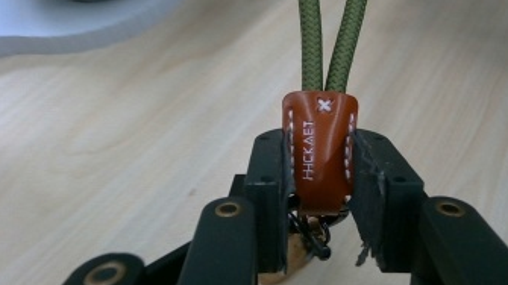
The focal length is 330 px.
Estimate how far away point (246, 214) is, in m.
0.068
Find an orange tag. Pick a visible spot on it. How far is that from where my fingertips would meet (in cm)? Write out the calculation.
Where the fingertips would meet: pixel (320, 155), depth ≈ 11.4 cm
Orange tag: pixel (320, 112), depth ≈ 9.9 cm
Forward = object depth − fingertip depth = 9.9 − 11.4 = -1.5 cm
Right of the fingertips ≈ -0.1 cm
Down from the fingertips ≈ -1.4 cm
Distance = √(forward² + right² + down²) = √((-1.5)² + (-0.1)² + (-1.4)²) = 2.1 cm
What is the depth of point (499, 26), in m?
0.247
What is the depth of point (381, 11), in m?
0.246
